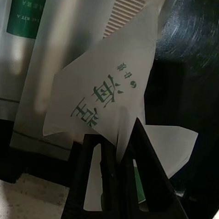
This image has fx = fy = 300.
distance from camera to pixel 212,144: 21.0 cm
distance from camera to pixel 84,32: 18.0 cm
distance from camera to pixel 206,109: 20.3 cm
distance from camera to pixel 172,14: 18.2 cm
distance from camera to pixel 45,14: 17.2 cm
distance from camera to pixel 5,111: 19.7 cm
